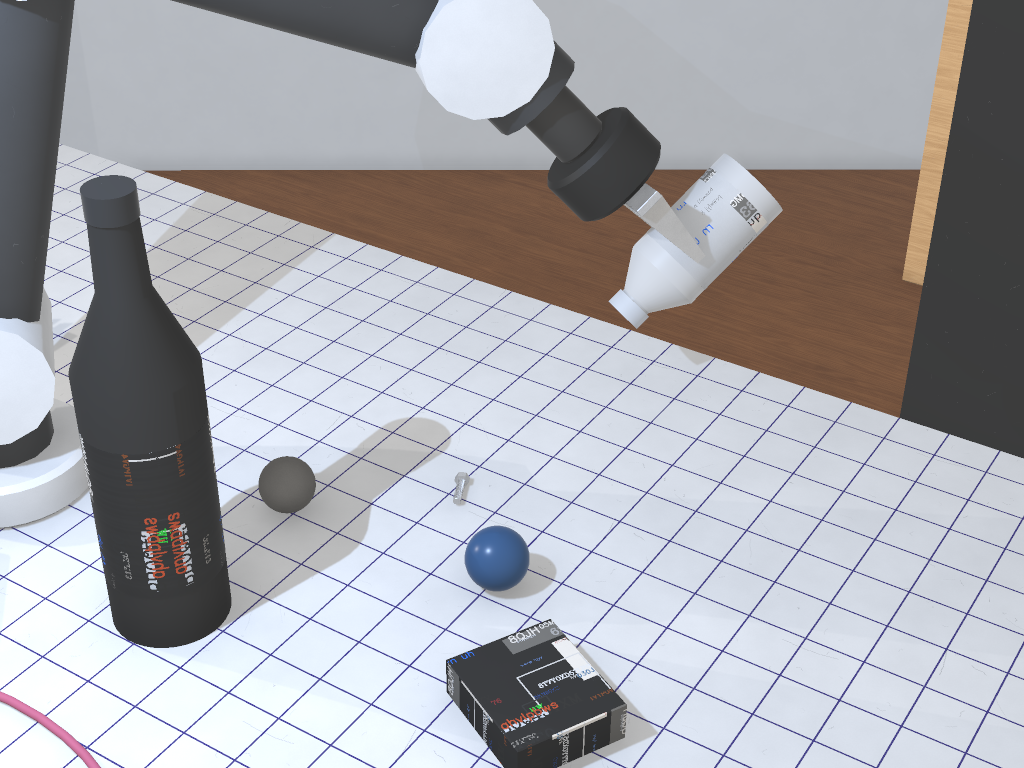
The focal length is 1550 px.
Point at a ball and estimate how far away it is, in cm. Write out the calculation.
Position in the image: (287, 484)
Edges: (258, 484), (315, 484)
Size in the image = 315 - 258 = 57 px
True size: about 3.9 cm
Distance from the camera = focal length * true size / size in the image = 1550 * 3.9 / 57 = 106.1 cm
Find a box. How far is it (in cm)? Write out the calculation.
Position in the image: (535, 698)
Edges: (473, 726), (596, 671)
Size in the image = sqrt((596 - 473)^2 + (726 - 671)^2) = 135 px
True size: about 7.9 cm
Distance from the camera = focal length * true size / size in the image = 1550 * 7.9 / 135 = 90.7 cm
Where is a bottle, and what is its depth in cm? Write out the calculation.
Position in the image: (146, 439)
Edges: (77, 422), (206, 399)
Size in the image = sqrt((206 - 77)^2 + (422 - 399)^2) = 131 px
True size: about 7.4 cm
Distance from the camera = focal length * true size / size in the image = 1550 * 7.4 / 131 = 87.6 cm
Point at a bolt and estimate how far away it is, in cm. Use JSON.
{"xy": [460, 486], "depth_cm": 109.8}
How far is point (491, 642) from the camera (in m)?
0.94
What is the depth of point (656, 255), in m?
1.14
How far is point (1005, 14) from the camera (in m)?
2.06
